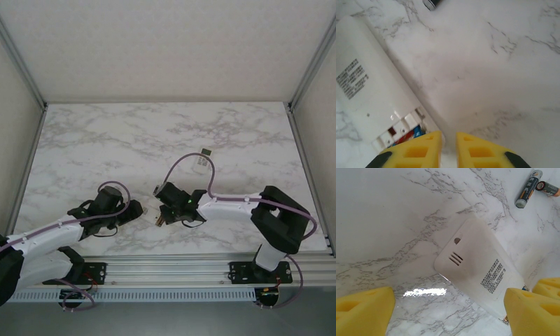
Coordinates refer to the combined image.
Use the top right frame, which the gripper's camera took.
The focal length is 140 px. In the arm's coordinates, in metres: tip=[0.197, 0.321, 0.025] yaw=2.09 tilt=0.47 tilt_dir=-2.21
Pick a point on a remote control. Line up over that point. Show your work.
Remote control: at (367, 80)
Where the gripper would land: (452, 131)
Error right in the picture ≈ -0.060 m
Error up in the picture ≈ 0.040 m
Picture right, in the arm's axes = (cos(yaw), sin(yaw)) = (cos(2.09), sin(2.09)) = (-0.496, 0.868)
Picture up, in the arm's axes = (-sin(yaw), cos(yaw)) = (-0.868, -0.496)
Move = error right * picture right + error up * picture up = -0.060 * (-0.496, 0.868) + 0.040 * (-0.868, -0.496) = (-0.005, -0.072) m
New position = tip + move = (0.197, 0.321) + (-0.005, -0.072) = (0.192, 0.249) m
Distance to move = sqrt((-0.005)^2 + (-0.072)^2) = 0.072 m
Lined up before moving (within 0.02 m)? 0.072 >= 0.02, so no
